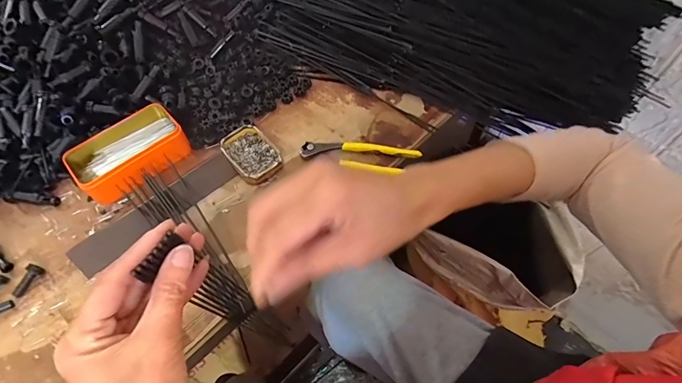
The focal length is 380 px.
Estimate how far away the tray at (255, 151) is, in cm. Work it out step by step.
Opposite edges: (235, 130), (270, 178)
Actual size across the view ≈ 8.4 cm
Size in the image = √((270 - 235)² + (178 - 130)²) = 59 px
Distance from the camera = focal length · actual size / size in the image = 380 · 8.4 / 59 = 54.1 cm
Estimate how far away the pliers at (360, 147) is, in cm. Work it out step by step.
Opposite edges: (306, 141), (417, 158)
Actual size across the view ≈ 15.5 cm
Size in the image = √((417 - 306)² + (158 - 141)²) = 112 px
Distance from the camera = focal length · actual size / size in the image = 380 · 15.5 / 112 = 52.6 cm
